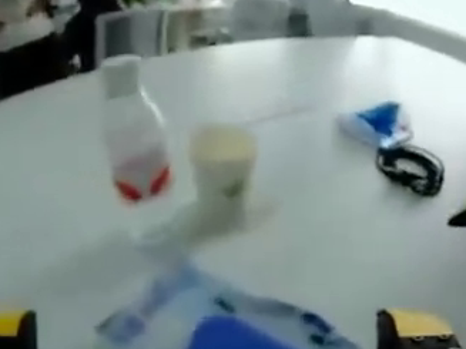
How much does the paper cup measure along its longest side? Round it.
4 inches

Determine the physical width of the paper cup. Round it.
2 inches

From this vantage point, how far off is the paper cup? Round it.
11 inches

